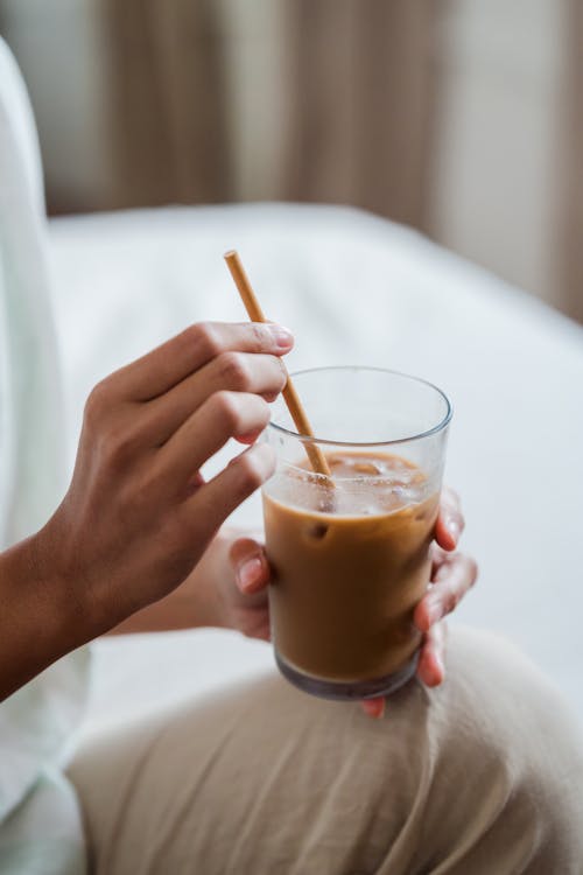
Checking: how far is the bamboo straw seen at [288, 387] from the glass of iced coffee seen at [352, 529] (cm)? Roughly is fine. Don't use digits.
Six centimetres

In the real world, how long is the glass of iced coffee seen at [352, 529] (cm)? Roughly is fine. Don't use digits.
Fourteen centimetres

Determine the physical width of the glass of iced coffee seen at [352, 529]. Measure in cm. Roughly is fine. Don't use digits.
Seven centimetres

